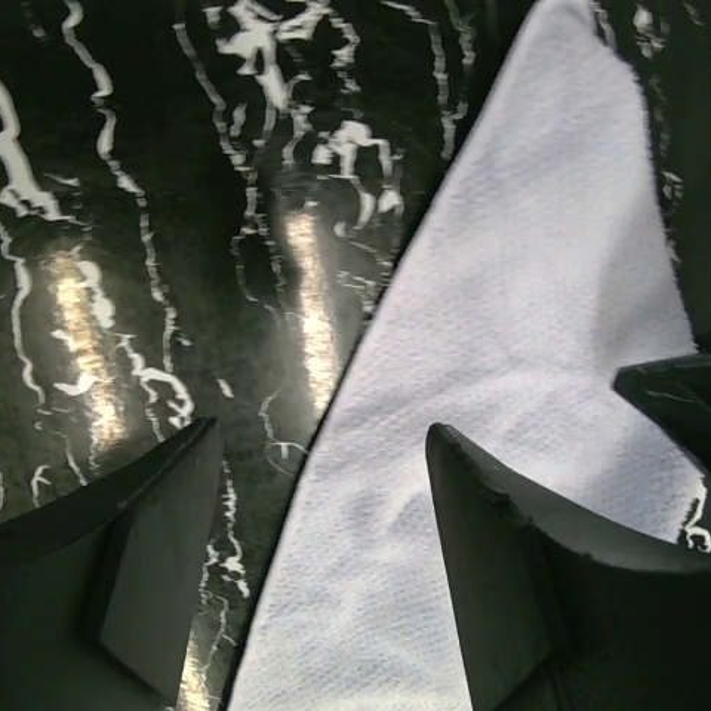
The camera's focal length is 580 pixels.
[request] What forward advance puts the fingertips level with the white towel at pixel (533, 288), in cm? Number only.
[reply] 12.1
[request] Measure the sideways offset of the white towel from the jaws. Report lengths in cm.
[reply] right 9.7
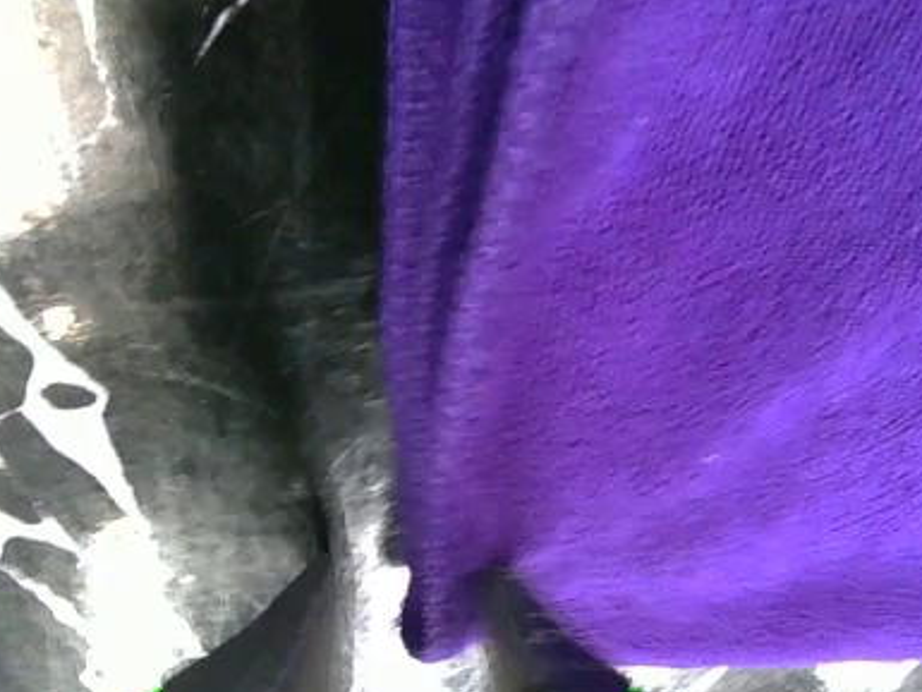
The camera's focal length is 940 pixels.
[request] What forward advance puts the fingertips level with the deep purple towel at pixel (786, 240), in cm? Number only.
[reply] 1.7
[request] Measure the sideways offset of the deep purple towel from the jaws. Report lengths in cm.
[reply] right 4.8
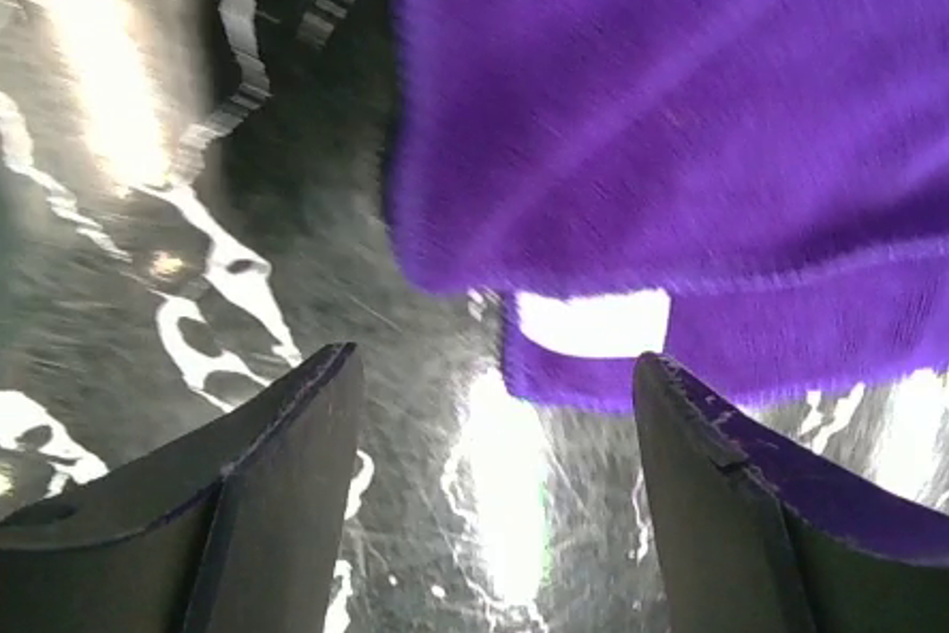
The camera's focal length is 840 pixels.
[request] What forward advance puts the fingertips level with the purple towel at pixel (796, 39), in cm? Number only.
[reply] 6.0
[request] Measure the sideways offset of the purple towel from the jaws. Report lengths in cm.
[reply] right 5.9
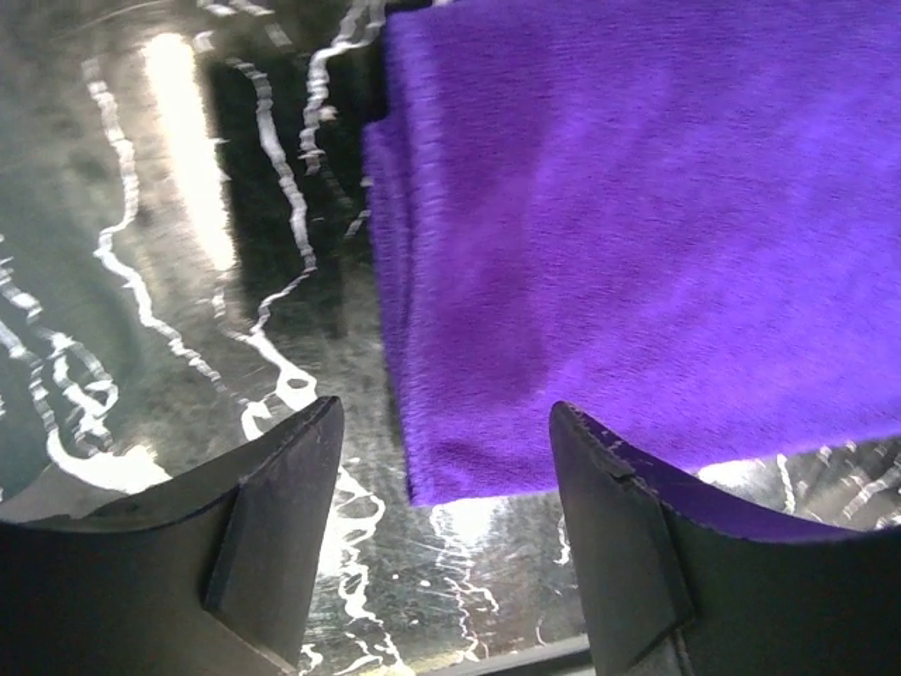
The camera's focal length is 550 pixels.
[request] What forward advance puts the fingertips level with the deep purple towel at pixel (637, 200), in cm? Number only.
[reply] 4.1
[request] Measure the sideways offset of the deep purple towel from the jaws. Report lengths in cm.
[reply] right 5.0
